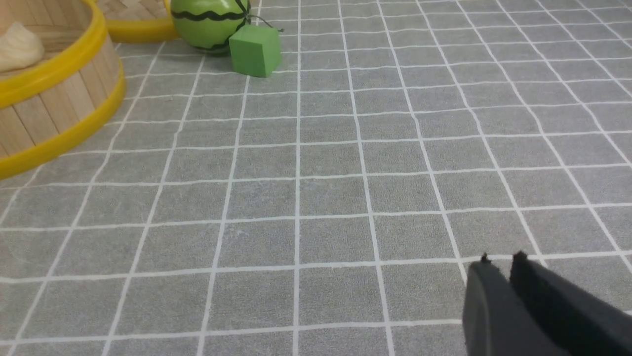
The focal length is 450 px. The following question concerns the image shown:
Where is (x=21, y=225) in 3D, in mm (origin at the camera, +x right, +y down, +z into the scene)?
(-203, 26, 302)

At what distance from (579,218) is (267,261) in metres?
0.210

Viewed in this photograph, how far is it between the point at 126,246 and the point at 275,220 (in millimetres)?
96

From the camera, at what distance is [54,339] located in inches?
9.49

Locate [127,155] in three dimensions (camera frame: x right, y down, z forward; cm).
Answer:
(-15.6, -2.4, 35.5)

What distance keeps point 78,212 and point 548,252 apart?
31.2 centimetres

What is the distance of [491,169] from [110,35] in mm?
418

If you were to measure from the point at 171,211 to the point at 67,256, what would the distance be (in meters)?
0.067

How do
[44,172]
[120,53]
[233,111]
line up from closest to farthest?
1. [44,172]
2. [233,111]
3. [120,53]

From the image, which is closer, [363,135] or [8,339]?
[8,339]

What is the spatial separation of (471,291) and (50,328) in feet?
0.792

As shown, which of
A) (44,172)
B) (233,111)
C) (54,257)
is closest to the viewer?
(54,257)

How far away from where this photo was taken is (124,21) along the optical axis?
0.493 metres

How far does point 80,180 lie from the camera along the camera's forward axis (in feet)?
1.094

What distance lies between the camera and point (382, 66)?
456mm

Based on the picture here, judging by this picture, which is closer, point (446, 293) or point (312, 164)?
point (446, 293)

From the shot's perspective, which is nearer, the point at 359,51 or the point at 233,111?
the point at 233,111

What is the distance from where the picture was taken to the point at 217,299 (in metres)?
0.258

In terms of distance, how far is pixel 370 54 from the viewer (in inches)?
18.68

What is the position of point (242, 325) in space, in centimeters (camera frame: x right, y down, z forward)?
(-4.6, 7.6, 24.6)

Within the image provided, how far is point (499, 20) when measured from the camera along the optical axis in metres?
0.528

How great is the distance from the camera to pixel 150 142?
368 millimetres

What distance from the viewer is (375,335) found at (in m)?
0.242
